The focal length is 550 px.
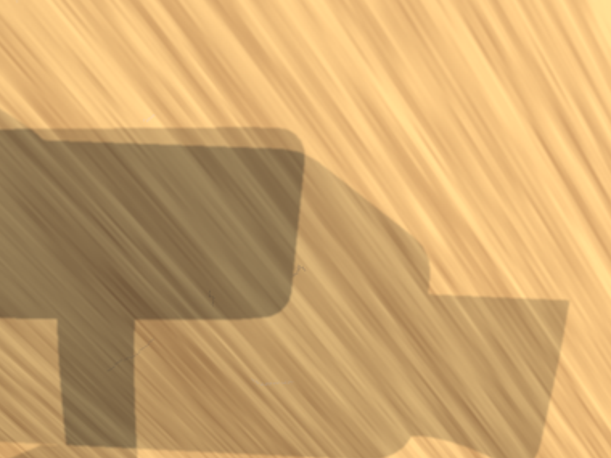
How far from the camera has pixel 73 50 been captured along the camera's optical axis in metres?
0.10

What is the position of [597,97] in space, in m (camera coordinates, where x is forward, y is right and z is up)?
(0.095, 0.051, 0.023)

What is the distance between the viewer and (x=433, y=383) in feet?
0.39

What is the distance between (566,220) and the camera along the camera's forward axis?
0.10 metres

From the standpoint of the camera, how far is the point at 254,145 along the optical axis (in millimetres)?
102

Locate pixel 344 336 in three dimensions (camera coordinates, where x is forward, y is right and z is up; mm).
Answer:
(117, 8, -23)

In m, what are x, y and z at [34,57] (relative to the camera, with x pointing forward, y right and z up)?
(0.098, -0.048, 0.030)

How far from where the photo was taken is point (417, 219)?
0.347 ft

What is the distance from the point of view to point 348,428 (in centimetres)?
12.6

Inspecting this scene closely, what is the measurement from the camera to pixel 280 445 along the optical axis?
0.13 m

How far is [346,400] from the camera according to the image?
0.404 feet

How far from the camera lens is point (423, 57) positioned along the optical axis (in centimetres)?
9.4

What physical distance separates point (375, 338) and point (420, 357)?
11 millimetres
